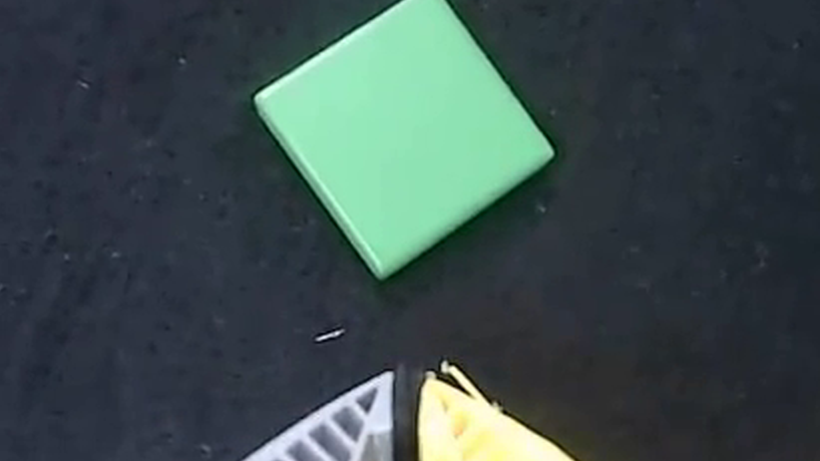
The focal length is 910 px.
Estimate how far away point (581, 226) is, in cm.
15.3
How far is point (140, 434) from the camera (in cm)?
14.2
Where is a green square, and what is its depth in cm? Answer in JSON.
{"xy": [404, 128], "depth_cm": 14.4}
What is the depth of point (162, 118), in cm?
14.7
